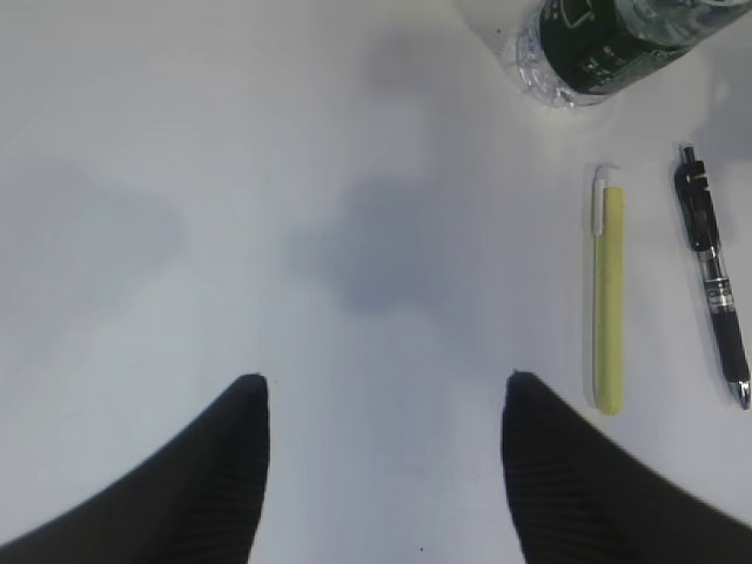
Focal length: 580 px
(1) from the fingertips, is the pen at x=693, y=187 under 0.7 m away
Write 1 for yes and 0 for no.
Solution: 1
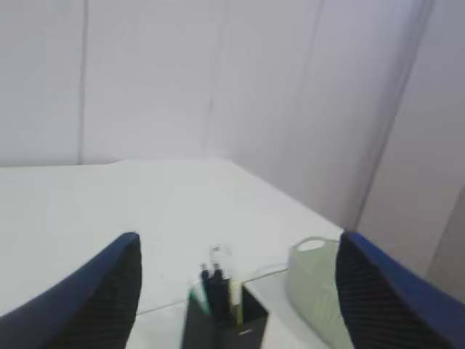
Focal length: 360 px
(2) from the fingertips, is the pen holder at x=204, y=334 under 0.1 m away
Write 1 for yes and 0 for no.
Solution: 0
